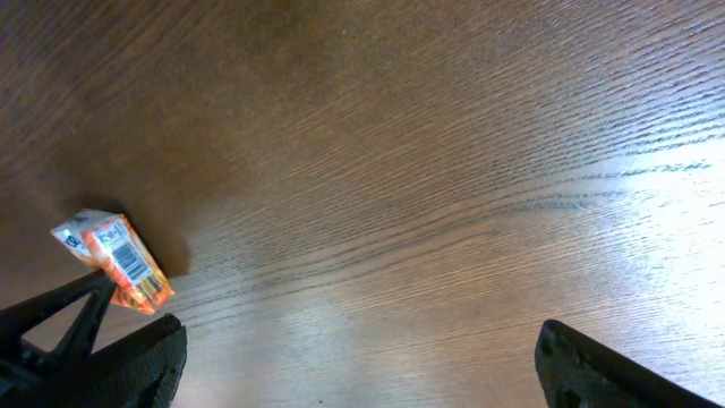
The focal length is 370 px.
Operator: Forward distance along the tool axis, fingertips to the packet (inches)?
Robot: Approximately 5.5 in.
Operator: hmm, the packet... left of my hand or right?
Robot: Left.
